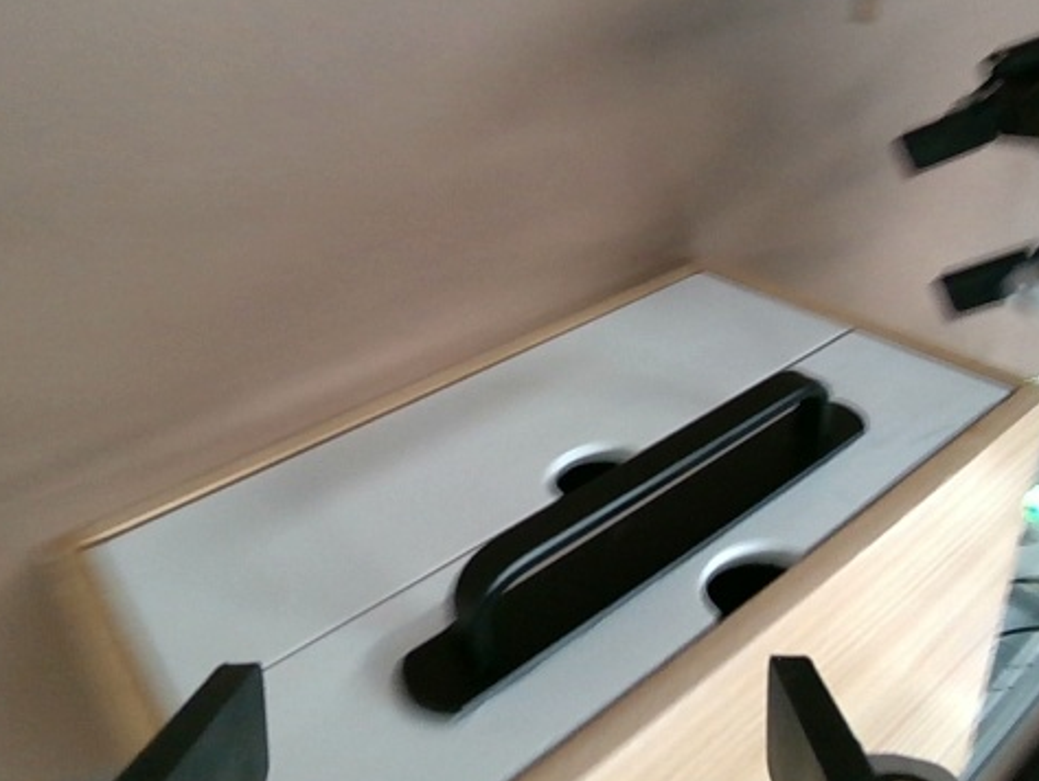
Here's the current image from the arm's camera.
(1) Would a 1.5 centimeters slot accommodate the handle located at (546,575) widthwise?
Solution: no
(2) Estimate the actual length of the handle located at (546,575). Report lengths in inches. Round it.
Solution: 7
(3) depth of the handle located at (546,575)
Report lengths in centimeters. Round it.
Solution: 27
